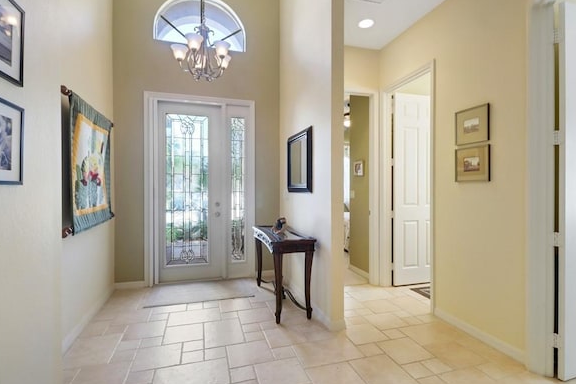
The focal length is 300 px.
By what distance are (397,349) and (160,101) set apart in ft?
13.2

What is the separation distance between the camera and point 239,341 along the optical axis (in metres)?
2.52

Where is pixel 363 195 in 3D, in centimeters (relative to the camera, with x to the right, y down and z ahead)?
(111, 5, 433)

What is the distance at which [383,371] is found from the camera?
81.3 inches

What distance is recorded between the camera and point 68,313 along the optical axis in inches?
98.2

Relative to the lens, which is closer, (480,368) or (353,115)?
(480,368)

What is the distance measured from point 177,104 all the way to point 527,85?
389 cm

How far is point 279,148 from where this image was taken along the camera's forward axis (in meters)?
4.50

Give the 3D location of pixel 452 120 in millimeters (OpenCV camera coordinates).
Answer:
(1561, -677, 2790)

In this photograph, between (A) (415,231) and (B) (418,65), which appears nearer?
(B) (418,65)

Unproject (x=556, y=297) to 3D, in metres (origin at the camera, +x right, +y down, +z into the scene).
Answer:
(1.81, 0.71, 1.96)

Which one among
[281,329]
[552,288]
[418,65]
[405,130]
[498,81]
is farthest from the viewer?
[405,130]

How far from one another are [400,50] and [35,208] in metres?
3.76

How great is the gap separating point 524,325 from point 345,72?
319 cm

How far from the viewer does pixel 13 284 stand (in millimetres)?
1265

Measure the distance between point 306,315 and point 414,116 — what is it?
2.86 m

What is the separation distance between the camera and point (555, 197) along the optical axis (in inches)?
76.2

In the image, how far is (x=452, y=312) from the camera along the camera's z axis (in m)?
2.81

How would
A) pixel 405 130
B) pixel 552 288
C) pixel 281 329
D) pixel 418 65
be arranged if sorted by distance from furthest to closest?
pixel 405 130 → pixel 418 65 → pixel 281 329 → pixel 552 288

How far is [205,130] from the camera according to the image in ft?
14.2

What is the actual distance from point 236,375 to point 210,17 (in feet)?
14.9

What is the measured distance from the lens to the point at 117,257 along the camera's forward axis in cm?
395

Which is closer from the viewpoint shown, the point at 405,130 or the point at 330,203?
the point at 330,203
